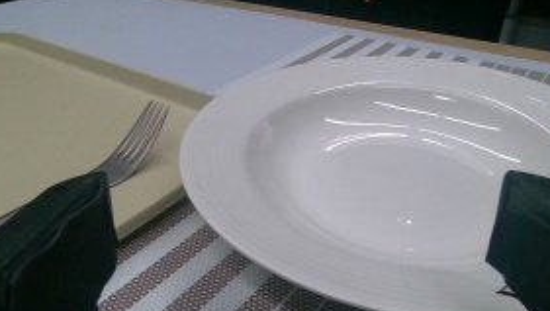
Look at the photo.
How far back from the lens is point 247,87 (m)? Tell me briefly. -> Along the camera's viewing axis, point 247,87 is 0.257 m out.
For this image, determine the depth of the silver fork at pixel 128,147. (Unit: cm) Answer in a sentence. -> The camera sees the silver fork at pixel 128,147 at a depth of 24.6 cm.
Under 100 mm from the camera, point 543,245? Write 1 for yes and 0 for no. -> 1
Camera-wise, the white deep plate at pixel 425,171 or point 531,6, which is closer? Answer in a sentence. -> Of the white deep plate at pixel 425,171 and point 531,6, the lower depth value goes to the white deep plate at pixel 425,171.
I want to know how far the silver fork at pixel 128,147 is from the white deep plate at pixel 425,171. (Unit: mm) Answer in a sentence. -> The silver fork at pixel 128,147 and the white deep plate at pixel 425,171 sit about 167 mm from each other.
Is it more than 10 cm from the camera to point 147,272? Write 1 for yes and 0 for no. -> 1
